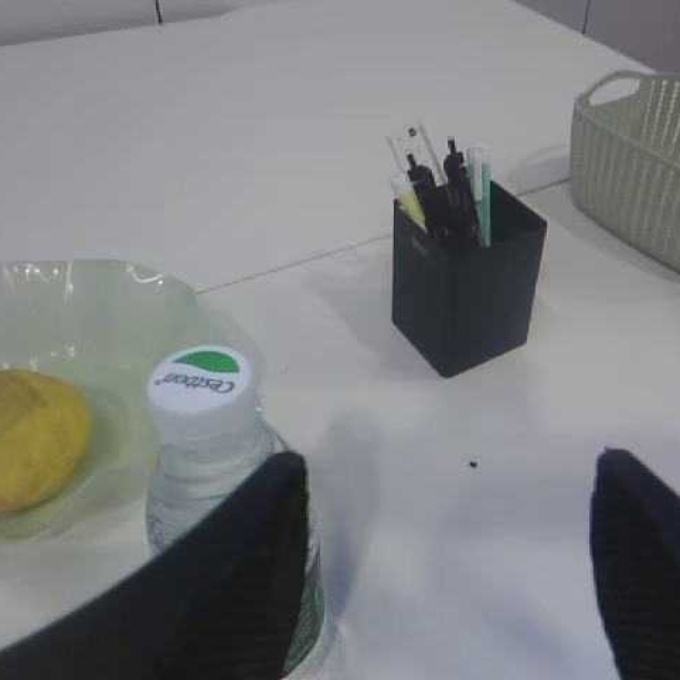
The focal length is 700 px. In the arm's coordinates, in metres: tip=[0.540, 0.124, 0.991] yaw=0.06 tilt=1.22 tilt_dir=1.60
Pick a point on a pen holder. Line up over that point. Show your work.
Pen holder: at (462, 303)
Going straight down, the gripper lands: below the picture
Gap right in the picture ≈ 0.025 m
Gap up in the picture ≈ 0.264 m
Picture right, in the arm's axes = (cos(yaw), sin(yaw)) = (cos(0.06), sin(0.06)) = (0.998, 0.060)
Picture up, in the arm's axes = (-sin(yaw), cos(yaw)) = (-0.060, 0.998)
Move = gap right × picture right + gap up × picture up = 0.025 × (0.998, 0.060) + 0.264 × (-0.060, 0.998) = (0.009, 0.265) m
Goal = tip + move = (0.540, 0.124) + (0.009, 0.265) = (0.549, 0.389) m
Length of the move = √(0.009² + 0.265²) = 0.265 m
Lined up before moving (within 0.02 m)? 0.265 ≥ 0.02, so no
